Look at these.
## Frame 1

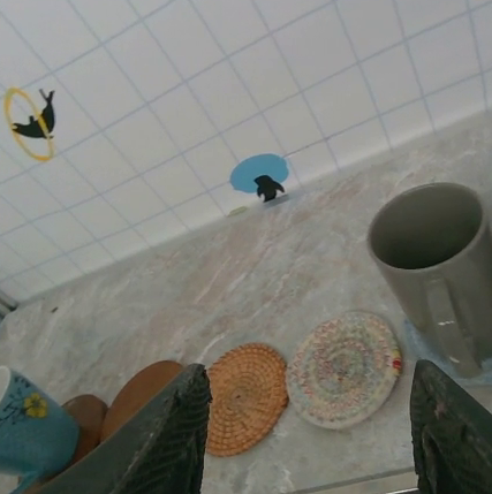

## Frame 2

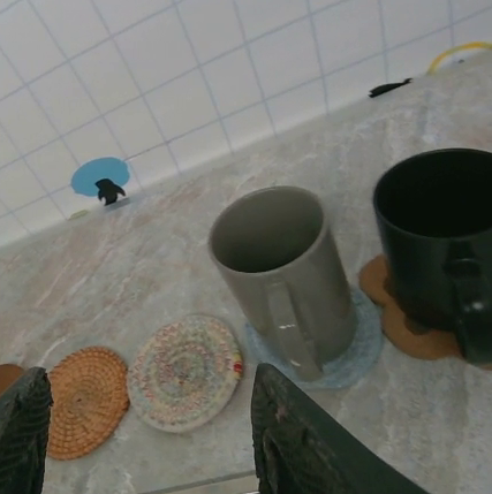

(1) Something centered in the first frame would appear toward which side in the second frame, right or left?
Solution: left
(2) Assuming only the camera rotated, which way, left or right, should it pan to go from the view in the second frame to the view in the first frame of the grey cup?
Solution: left
